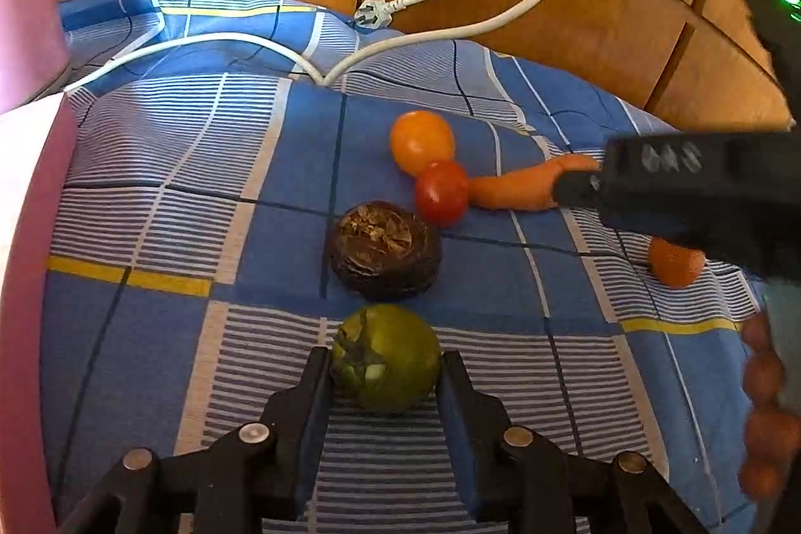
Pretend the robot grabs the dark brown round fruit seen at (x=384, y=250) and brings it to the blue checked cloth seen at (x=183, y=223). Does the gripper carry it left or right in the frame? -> left
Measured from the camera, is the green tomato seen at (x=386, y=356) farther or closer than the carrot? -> closer
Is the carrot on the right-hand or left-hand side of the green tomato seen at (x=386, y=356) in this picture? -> right
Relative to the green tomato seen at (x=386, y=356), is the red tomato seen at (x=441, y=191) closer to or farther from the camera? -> farther
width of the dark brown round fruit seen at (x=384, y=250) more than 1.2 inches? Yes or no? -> yes
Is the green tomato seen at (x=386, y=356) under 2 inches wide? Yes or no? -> yes
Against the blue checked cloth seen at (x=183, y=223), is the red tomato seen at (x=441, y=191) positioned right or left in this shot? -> right
